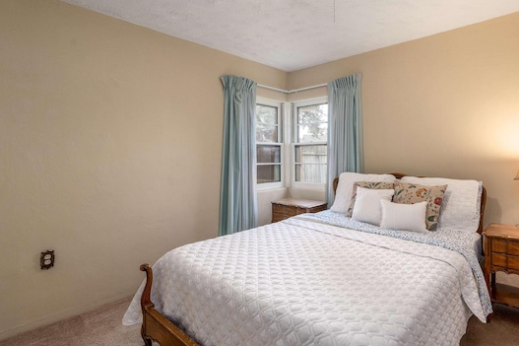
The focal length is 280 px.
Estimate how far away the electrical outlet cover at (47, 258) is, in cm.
218.2
